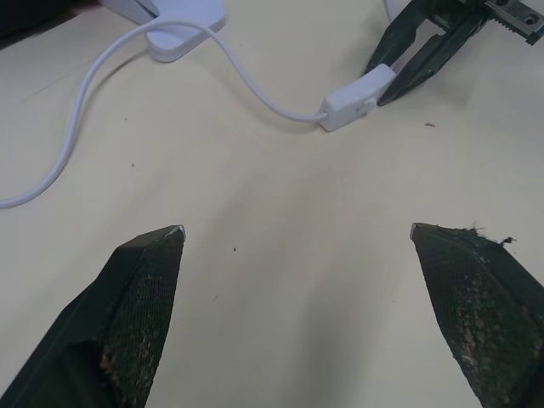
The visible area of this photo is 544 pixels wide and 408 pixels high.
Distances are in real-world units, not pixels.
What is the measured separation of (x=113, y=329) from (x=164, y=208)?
131mm

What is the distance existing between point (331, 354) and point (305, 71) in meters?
0.191

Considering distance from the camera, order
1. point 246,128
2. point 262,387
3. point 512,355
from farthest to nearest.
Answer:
1. point 246,128
2. point 262,387
3. point 512,355

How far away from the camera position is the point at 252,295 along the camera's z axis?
0.538 feet

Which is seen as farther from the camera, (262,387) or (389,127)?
(389,127)

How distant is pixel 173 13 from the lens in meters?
0.243

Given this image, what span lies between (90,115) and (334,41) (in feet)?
0.618

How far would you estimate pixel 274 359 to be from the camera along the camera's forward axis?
5.91 inches

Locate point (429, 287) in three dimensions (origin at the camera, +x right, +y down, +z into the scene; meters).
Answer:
(0.043, 0.022, 0.092)

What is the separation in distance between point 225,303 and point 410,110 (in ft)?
0.588

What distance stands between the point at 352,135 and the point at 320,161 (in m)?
0.031

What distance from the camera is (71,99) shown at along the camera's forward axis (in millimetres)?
222

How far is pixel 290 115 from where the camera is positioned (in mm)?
216

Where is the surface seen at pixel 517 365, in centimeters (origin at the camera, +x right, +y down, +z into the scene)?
(4.5, 3.0, 6.2)

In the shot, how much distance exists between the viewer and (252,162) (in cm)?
20.5

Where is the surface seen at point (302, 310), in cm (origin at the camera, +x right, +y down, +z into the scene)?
(1.4, 5.0, 16.2)

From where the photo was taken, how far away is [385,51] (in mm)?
229

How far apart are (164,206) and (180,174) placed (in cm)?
2.3

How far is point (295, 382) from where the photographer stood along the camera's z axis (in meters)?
0.147

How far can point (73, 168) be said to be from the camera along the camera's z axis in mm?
196

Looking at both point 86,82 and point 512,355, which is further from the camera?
point 86,82

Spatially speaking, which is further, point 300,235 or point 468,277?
point 300,235

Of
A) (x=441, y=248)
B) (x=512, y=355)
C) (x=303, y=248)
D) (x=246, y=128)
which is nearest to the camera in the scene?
(x=512, y=355)
